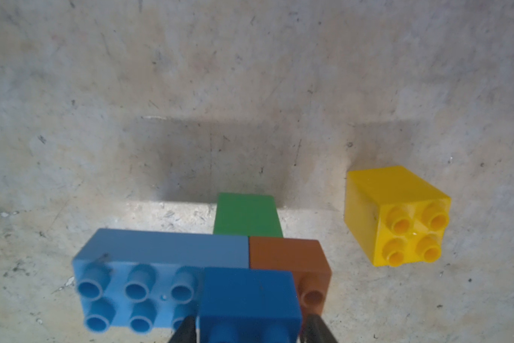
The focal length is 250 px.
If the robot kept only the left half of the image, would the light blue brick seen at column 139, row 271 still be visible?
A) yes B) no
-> A
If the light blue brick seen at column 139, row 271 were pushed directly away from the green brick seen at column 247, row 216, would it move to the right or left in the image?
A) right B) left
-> B
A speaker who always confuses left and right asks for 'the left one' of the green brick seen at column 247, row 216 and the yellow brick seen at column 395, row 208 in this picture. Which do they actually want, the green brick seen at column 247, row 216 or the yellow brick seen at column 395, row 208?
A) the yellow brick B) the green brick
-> A
